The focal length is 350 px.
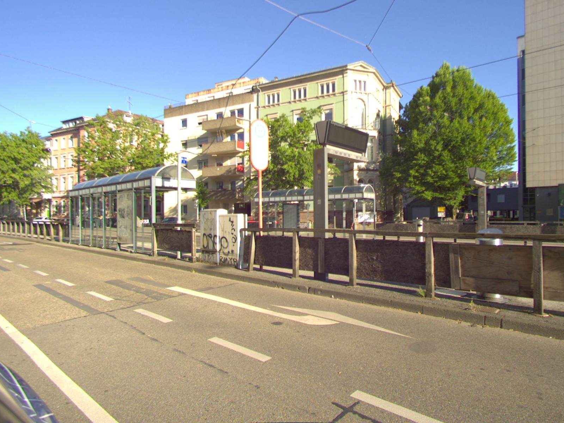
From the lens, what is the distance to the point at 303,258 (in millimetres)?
7314

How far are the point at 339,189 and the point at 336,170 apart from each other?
195 inches

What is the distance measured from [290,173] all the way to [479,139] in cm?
1599

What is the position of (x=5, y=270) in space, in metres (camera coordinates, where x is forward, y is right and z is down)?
(10.08, -7.64, 1.59)

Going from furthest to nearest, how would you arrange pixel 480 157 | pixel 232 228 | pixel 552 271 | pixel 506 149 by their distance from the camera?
pixel 506 149 > pixel 480 157 > pixel 232 228 > pixel 552 271

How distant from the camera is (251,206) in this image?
4875cm

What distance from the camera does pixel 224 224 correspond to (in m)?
9.12

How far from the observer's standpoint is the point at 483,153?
3016cm

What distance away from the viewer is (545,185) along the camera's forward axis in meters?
31.8

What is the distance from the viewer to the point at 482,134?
1090 inches

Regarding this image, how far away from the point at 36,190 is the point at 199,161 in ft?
94.8

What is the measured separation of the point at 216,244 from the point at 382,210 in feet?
109

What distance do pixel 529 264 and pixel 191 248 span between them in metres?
7.78

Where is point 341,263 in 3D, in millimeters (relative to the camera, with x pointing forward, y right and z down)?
(6679, 1134, 963)

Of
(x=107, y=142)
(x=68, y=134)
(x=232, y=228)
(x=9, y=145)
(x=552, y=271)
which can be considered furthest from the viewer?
(x=68, y=134)

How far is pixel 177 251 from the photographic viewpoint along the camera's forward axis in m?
10.6

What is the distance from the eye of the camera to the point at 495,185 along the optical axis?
31281mm

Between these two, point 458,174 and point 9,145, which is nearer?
point 458,174

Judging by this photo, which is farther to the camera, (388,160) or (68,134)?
(68,134)

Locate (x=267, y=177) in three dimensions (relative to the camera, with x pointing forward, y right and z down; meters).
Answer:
(40.07, -1.60, -3.71)

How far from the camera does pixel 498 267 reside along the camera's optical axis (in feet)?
15.8

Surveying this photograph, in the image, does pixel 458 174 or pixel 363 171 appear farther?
pixel 363 171

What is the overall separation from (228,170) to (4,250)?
26.3 meters
